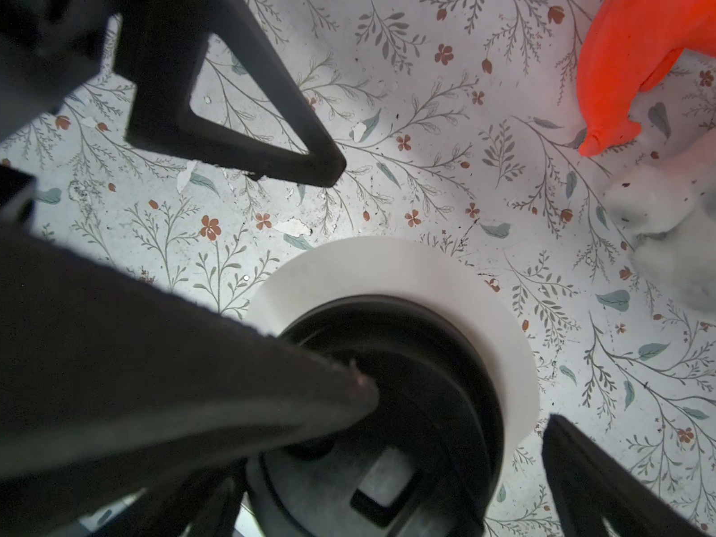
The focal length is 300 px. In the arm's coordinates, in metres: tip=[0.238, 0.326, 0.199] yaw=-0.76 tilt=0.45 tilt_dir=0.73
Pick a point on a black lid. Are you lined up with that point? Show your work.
Black lid: pixel (364, 489)
Going straight down, the gripper lands at: (400, 434)
Gap right in the picture ≈ -0.010 m
Gap up in the picture ≈ -0.008 m
Picture right, in the arm's axes = (cos(yaw), sin(yaw)) = (cos(-0.76), sin(-0.76)) = (0.725, -0.689)
Picture up, in the arm's axes = (-sin(yaw), cos(yaw)) = (0.689, 0.725)
Move = gap right × picture right + gap up × picture up = -0.010 × (0.725, -0.689) + (-0.008) × (0.689, 0.725) = (-0.013, 0.001) m
New position = tip + move = (0.238, 0.326) + (-0.013, 0.001) = (0.225, 0.327) m
Length of the move = √((-0.013)² + 0.001²) = 0.013 m
Lined up (within 0.02 m)? 0.013 < 0.02, so yes
